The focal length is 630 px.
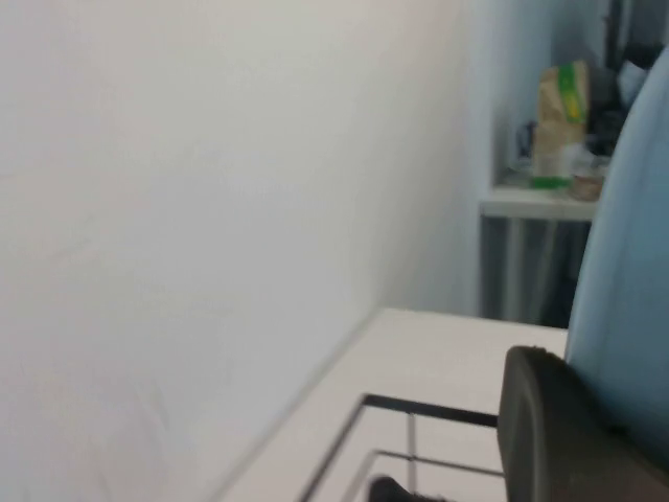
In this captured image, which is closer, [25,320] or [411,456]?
[25,320]

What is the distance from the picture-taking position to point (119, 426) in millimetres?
418

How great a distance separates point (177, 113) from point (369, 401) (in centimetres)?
37.3

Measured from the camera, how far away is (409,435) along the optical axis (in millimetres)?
615

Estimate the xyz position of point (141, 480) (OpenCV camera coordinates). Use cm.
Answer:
(-13.0, 15.5, 44.6)

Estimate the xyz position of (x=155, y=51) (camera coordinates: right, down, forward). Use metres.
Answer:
(-0.114, -0.138, 0.423)

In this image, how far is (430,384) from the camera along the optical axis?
68.4 cm

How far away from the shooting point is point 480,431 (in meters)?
0.603

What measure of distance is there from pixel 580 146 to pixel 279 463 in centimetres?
103.4

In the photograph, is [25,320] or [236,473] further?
[236,473]

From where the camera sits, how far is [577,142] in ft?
4.407

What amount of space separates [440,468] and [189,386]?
0.241 meters

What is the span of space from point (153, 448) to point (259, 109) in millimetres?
283

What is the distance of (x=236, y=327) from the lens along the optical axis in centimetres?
52.6

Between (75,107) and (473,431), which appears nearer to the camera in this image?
(75,107)

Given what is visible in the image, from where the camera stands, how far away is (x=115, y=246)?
1.305 feet

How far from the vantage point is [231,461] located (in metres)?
0.548

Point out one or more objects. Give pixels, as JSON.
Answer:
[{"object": "side table", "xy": [544, 200]}]
